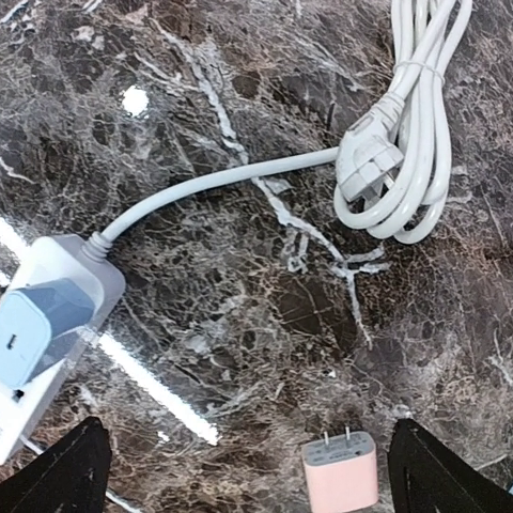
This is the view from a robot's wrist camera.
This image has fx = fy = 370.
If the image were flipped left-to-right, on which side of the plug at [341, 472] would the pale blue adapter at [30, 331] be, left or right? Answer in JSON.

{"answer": "right"}

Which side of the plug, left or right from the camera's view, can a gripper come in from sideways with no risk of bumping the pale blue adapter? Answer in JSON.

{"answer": "right"}

